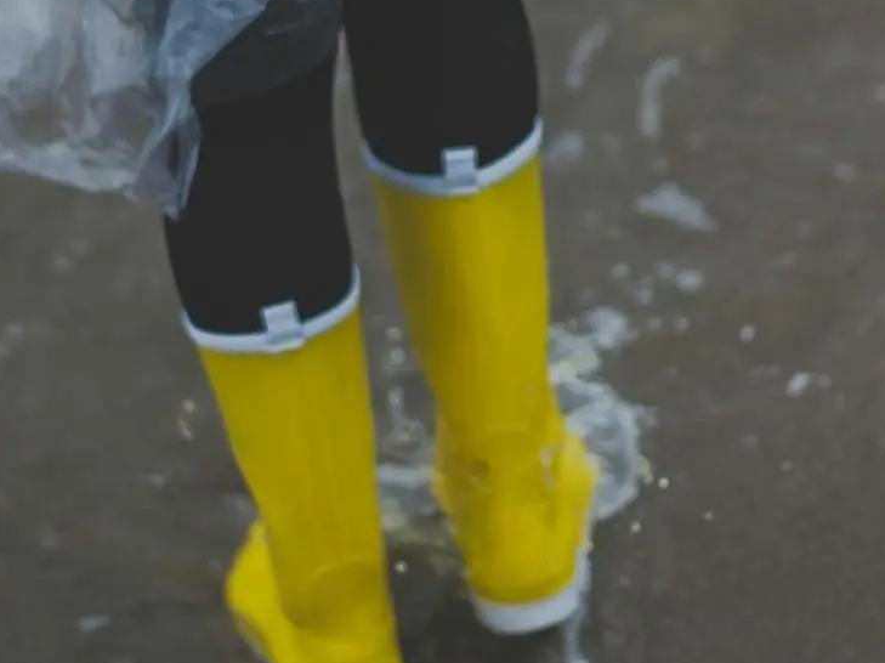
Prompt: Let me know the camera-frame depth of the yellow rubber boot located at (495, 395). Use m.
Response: 1.75 meters

